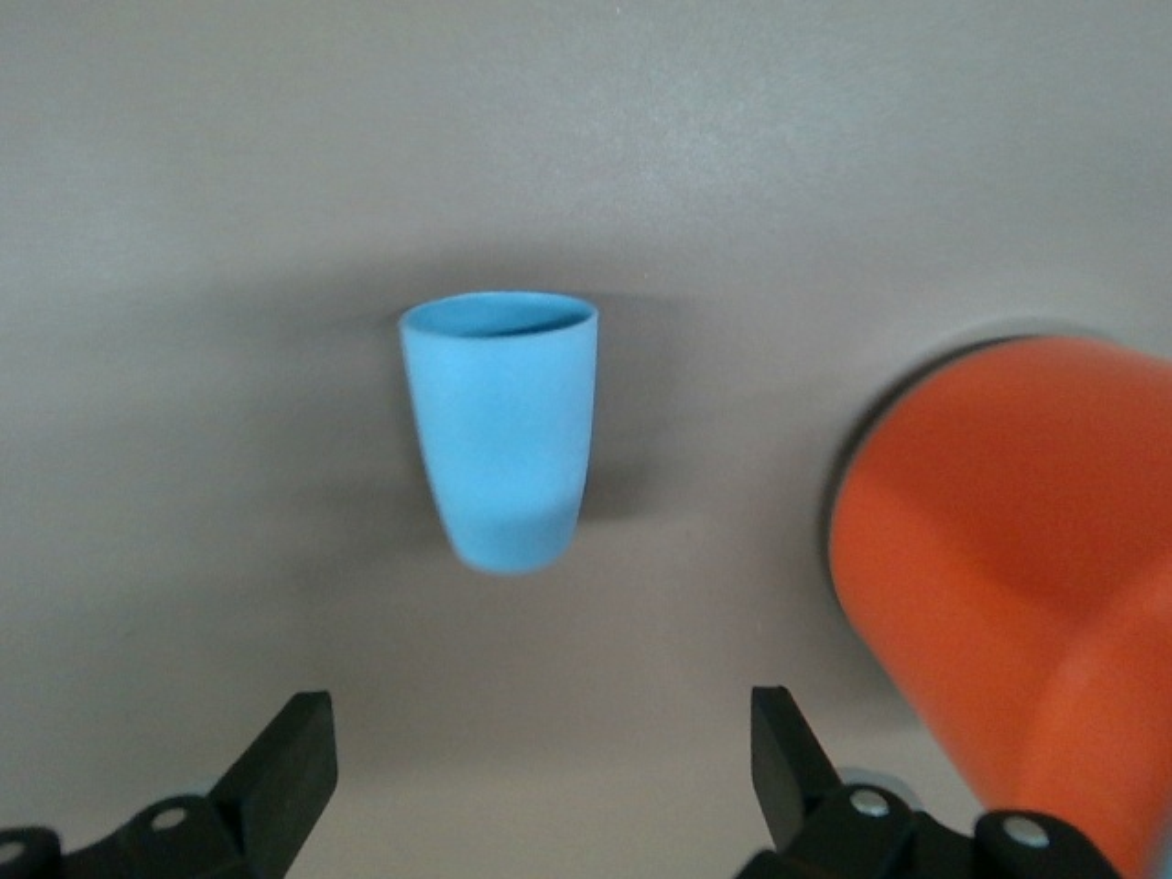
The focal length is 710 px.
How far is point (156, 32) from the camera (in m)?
0.277
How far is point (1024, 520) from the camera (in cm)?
21.8
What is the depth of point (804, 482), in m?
0.342
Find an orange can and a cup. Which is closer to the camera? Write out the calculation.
Orange can: at (998, 535), depth ≈ 22.4 cm
Cup: at (499, 361), depth ≈ 25.9 cm
Comparison: 22.4 < 25.9
Closer to the camera: orange can
